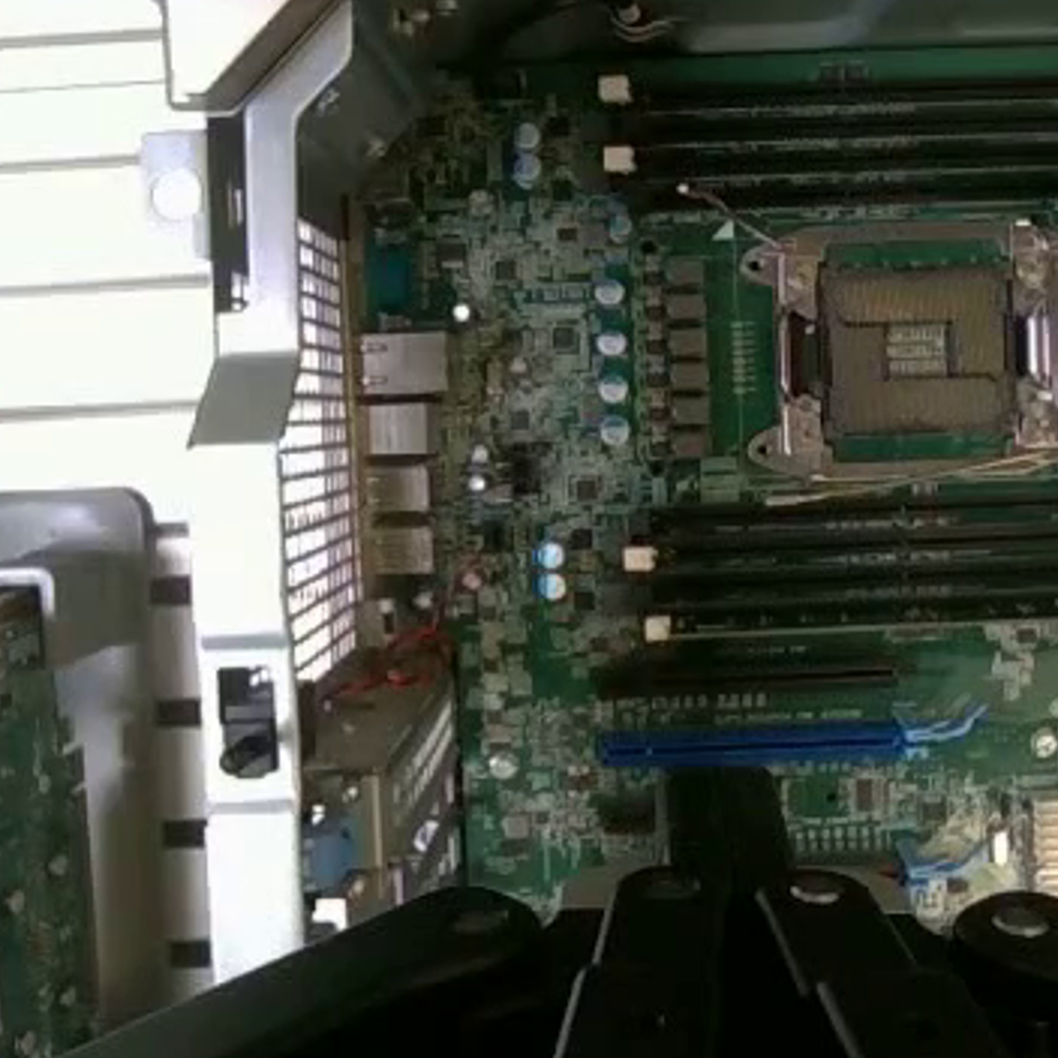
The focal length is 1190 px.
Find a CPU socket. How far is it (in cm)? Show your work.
Location: (918, 332)
Opposite edges: (910, 228), (917, 471)
Apparent span = √((917 − 910)² + (471 − 228)²) = 243 px
Physical span ≈ 7.3 cm
Depth = focal length × physical span / apparent span = 1190 × 7.3 / 243 = 35.7 cm
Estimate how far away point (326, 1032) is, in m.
0.087
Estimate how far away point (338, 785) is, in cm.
24.8
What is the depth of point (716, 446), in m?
0.356
